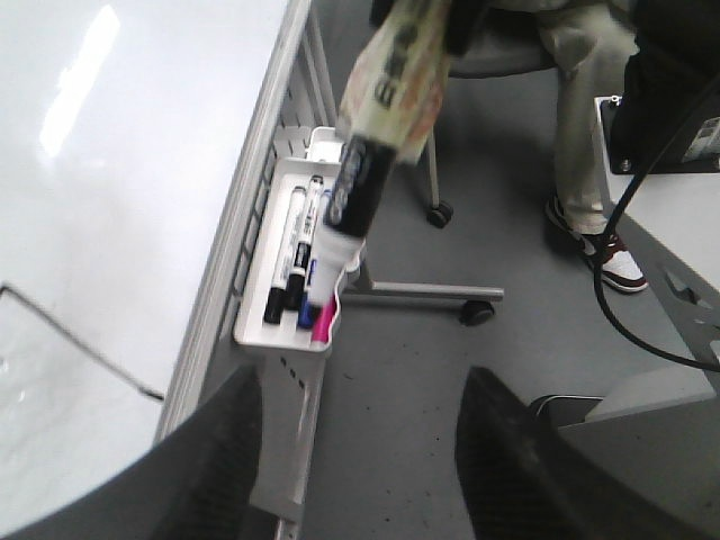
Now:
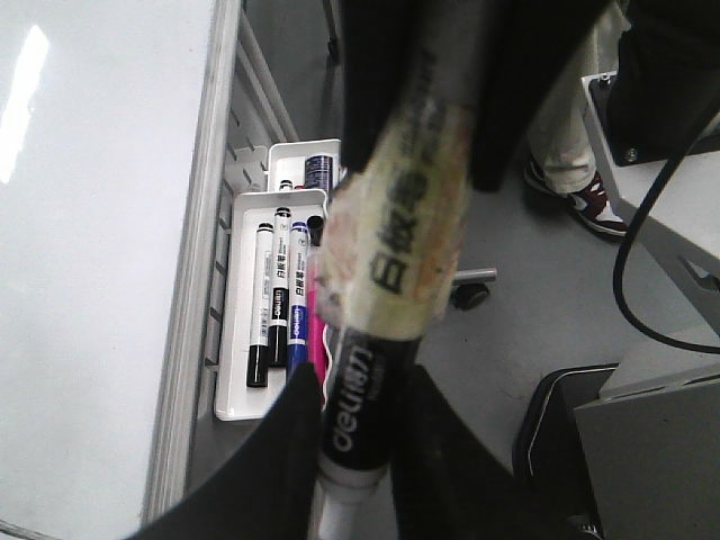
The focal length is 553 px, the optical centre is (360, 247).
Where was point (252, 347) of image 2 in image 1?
[273, 288]
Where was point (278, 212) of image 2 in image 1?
[313, 178]
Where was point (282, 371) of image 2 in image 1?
[295, 314]
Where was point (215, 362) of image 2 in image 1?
[240, 294]
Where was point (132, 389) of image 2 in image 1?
[182, 269]
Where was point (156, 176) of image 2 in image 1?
[225, 111]
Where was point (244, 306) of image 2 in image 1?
[271, 253]
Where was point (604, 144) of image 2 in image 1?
[605, 156]
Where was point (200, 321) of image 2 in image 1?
[242, 232]
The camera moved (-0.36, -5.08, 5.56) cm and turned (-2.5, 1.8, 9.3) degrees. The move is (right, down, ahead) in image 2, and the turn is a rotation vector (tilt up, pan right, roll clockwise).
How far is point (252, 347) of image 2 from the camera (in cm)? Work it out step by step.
Match in image 1: (273, 288)
Lens distortion: small
Without the rotation = (273, 288) rotated by (2.5, -1.8, -9.3) degrees = (261, 279)
Disparity in y = 279 − 347 = -68 px
Pixels from centre = 279 − 247 = 32 px
Depth = (focal length × move down − pixels from centre × move ahead) ÷ disparity = (553 × (-5.08) − 32 × 5.56) ÷ (-68) = (-2809.24 − 177.92) ÷ (-68) = -2987.16 ÷ (-68) = 43.9 cm
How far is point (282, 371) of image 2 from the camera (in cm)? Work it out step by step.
Match in image 1: (295, 314)
Lens distortion: small
Without the rotation = (295, 314) rotated by (2.5, -1.8, -9.3) degrees = (287, 301)
Disparity in y = 301 − 371 = -70 px
Pixels from centre = 301 − 247 = 54 px
Depth = (focal length × move down − pixels from centre × move ahead) ÷ disparity = (553 × (-5.08) − 54 × 5.56) ÷ (-70) = (-2809.24 − 300.24) ÷ (-70) = -3109.48 ÷ (-70) = 44.4 cm
